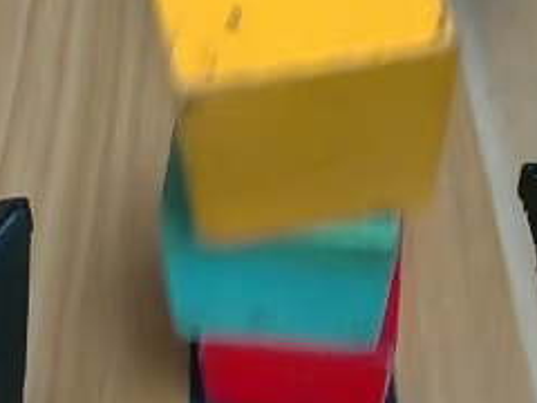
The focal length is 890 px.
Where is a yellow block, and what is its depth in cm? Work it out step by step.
Location: (307, 21)
Edges: (174, 73), (452, 26)
Size in pixels = √((452 - 174)² + (73 - 26)²) = 282 px
Actual size ≈ 3.8 cm
Distance = focal length · actual size / size in pixels = 890 · 3.8 / 282 = 12.0 cm
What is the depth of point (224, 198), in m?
0.14
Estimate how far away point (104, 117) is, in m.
0.26
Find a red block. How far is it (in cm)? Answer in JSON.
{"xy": [256, 379], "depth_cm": 19.2}
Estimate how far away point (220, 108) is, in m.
0.12
